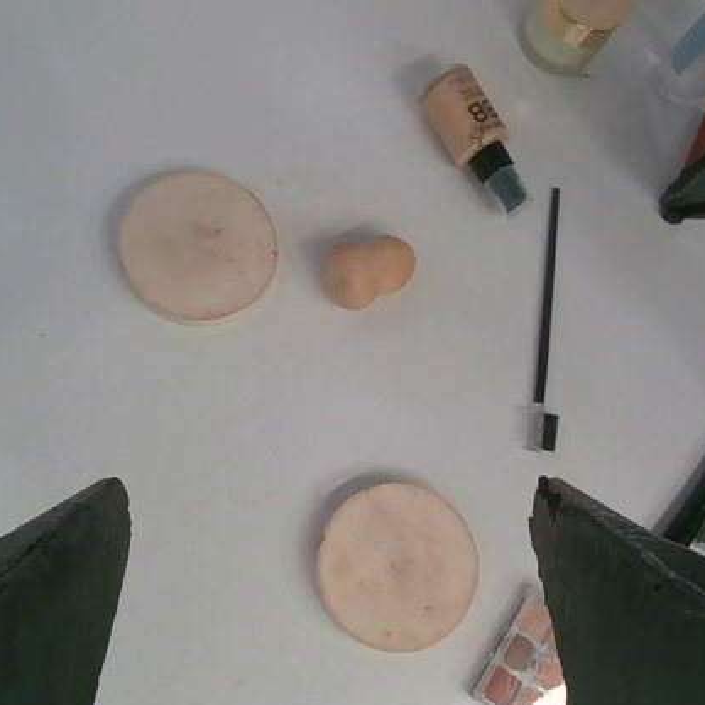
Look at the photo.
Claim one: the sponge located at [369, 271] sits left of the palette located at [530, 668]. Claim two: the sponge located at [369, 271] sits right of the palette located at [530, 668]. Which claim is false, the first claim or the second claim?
The second claim
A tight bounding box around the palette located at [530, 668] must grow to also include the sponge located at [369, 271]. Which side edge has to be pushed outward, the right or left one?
Left
